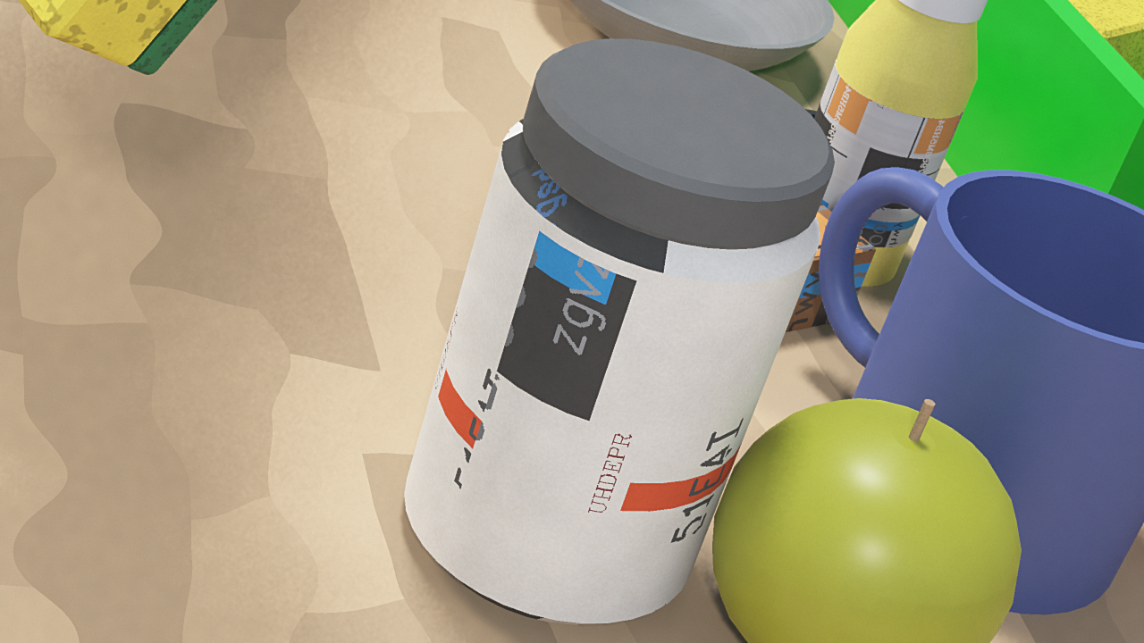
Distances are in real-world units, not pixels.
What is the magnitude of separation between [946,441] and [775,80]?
32.7 centimetres

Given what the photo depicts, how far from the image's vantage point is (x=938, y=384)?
0.505m

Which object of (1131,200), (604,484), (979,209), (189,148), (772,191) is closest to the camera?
(772,191)

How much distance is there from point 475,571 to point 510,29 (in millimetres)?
322

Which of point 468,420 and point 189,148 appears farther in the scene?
point 189,148

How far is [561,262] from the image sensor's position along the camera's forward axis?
0.420m

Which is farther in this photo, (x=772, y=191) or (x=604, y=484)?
(x=604, y=484)

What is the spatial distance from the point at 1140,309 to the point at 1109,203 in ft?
0.100

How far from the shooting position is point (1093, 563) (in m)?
0.521

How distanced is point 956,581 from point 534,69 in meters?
0.326

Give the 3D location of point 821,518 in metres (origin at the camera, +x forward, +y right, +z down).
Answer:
(0.441, 0.054, 0.043)

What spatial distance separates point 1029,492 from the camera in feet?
1.649

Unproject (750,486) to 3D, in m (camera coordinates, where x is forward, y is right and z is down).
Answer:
(0.457, 0.040, 0.037)

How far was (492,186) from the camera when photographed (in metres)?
0.441

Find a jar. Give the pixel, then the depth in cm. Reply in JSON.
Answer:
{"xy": [615, 329], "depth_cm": 42.1}

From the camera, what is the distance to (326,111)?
649 mm

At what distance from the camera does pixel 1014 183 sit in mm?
544

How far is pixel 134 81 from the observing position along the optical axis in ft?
2.072
